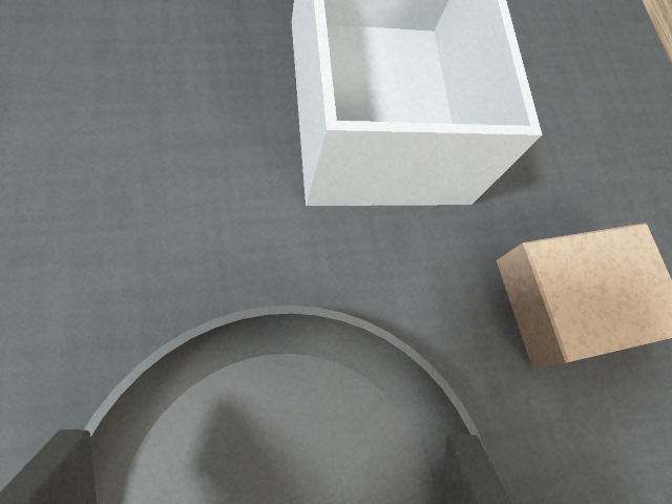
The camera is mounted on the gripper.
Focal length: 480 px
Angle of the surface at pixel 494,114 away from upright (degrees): 0
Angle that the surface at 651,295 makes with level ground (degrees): 0
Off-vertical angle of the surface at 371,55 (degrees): 90
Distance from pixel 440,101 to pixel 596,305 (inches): 4
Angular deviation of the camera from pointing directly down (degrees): 22
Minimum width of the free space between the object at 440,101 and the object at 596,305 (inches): 1
